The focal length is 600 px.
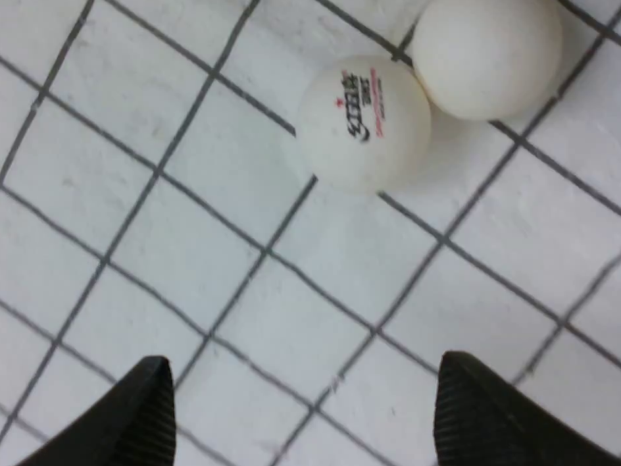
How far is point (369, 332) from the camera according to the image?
21.7 centimetres

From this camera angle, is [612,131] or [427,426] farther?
[427,426]

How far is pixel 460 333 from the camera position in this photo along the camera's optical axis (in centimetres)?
21.3

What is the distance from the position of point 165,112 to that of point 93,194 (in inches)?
1.63

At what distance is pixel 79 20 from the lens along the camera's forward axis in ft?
0.676

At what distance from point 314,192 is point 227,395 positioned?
0.086 meters

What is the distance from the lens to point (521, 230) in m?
0.204

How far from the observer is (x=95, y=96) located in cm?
21.1

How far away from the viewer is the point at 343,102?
0.540ft

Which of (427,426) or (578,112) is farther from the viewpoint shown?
(427,426)

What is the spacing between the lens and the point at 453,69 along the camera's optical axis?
0.547ft

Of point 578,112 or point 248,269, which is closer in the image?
point 578,112

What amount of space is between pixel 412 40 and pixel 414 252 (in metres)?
0.071

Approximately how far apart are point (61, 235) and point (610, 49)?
0.198 meters

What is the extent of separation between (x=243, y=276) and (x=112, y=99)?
79mm

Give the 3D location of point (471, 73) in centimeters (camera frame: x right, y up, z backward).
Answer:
(4.3, 4.3, -16.5)

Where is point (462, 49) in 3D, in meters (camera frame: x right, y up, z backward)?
(0.041, 0.050, -0.164)

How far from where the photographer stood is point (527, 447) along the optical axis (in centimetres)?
8.1

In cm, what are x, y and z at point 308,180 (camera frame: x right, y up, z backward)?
(-0.1, 1.8, -20.9)

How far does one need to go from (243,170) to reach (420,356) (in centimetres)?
9.2

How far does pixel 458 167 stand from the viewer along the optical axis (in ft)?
0.665
